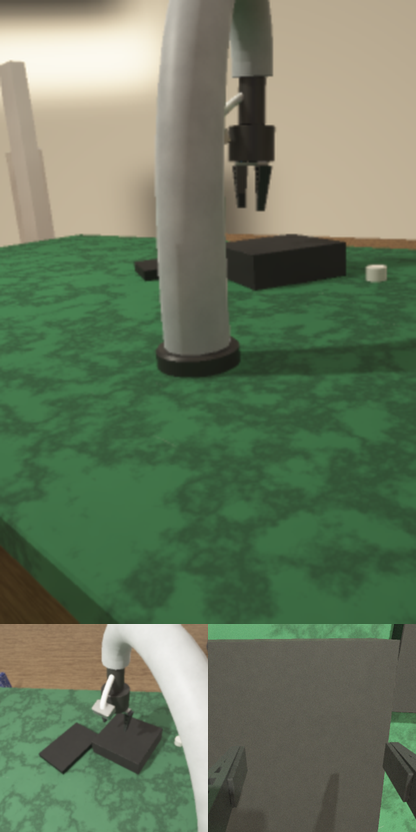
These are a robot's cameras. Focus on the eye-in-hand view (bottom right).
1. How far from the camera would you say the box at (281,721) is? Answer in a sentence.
The depth is 186 mm.
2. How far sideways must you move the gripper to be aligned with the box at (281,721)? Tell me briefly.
About 20 mm left.
